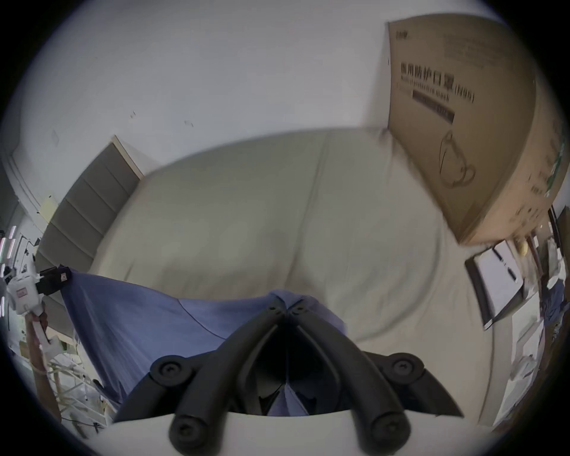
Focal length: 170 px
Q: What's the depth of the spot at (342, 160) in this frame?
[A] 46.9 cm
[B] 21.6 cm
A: A
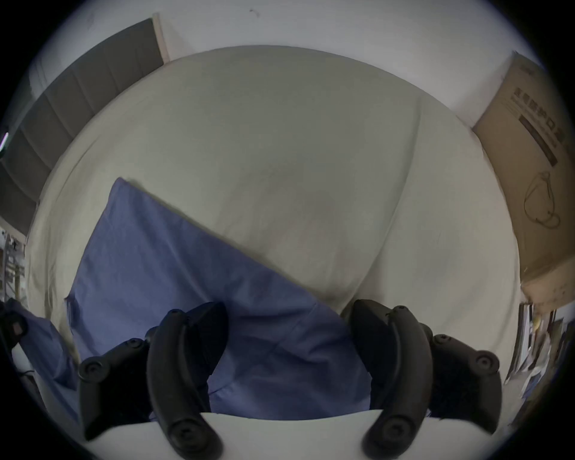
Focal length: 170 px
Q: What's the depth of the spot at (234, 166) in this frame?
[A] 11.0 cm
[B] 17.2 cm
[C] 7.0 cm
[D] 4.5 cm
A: A
